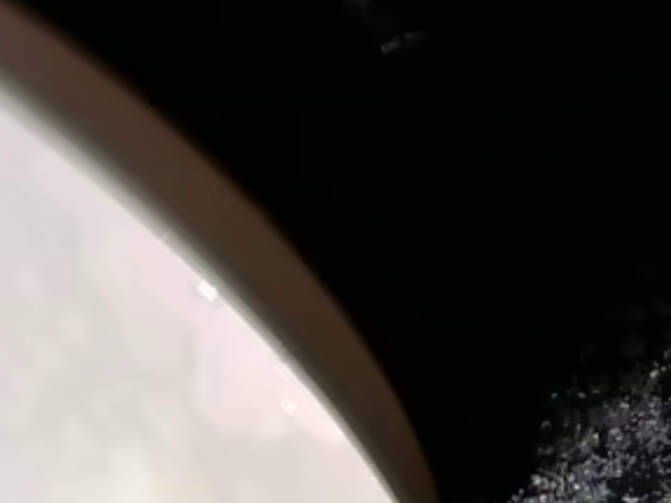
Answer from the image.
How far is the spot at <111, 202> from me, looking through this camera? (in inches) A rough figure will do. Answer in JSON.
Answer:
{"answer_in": 4}
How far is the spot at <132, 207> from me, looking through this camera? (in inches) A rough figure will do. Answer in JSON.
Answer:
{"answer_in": 4}
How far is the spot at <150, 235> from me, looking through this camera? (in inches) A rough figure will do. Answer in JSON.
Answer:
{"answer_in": 4}
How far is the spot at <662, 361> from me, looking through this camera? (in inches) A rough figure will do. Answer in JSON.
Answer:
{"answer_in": 3}
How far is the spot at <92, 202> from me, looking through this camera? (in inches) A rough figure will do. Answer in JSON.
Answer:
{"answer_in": 4}
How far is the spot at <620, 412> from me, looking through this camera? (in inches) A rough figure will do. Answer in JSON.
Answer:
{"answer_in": 3}
